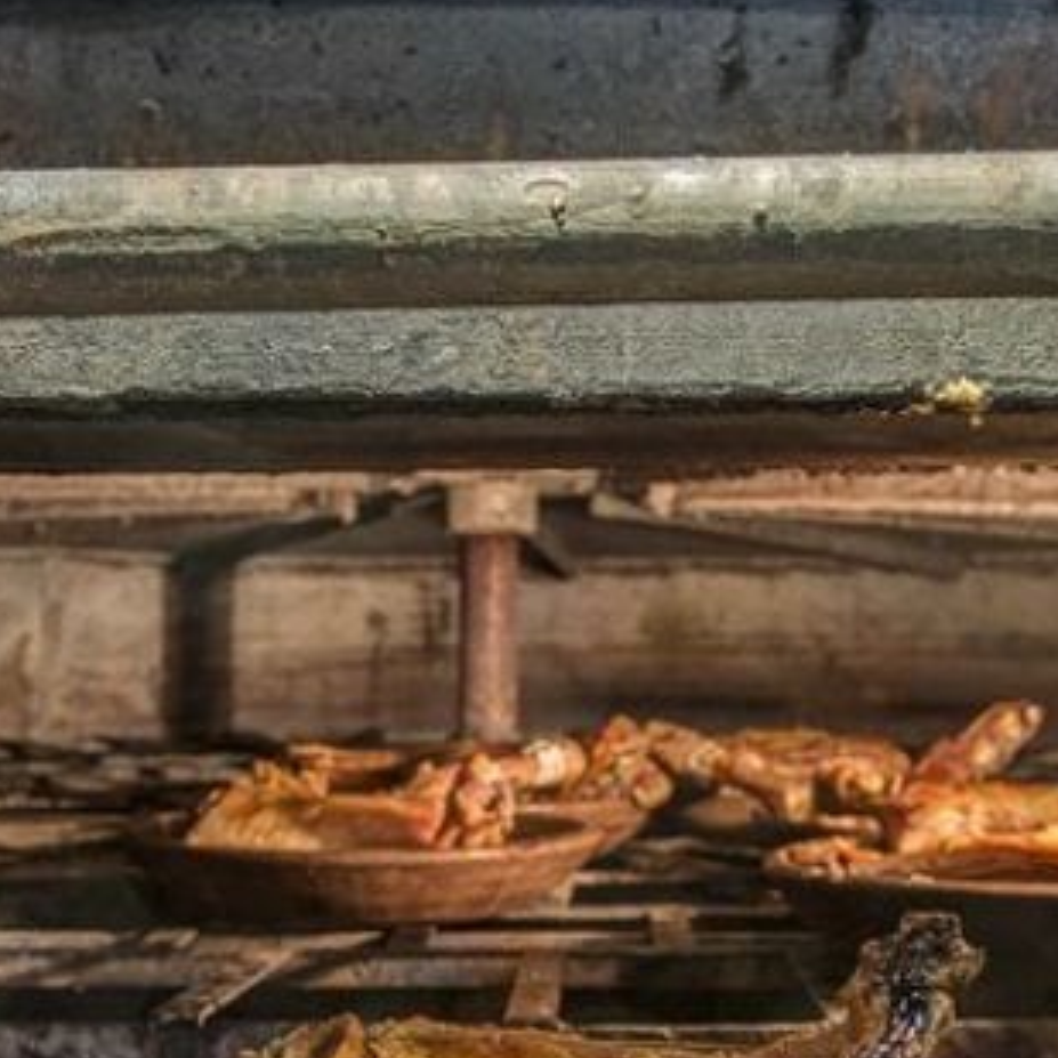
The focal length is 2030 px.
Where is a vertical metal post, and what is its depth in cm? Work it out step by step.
Pixel: (487, 604)
Endpoints: (484, 741), (491, 481)
Size in the image = √((491 - 484)² + (741 - 481)²) = 260 px
Actual size ≈ 16.7 cm
Distance from the camera = focal length · actual size / size in the image = 2030 · 16.7 / 260 = 130.4 cm
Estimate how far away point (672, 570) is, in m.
1.58
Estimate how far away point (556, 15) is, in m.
0.44
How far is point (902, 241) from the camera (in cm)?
30.2
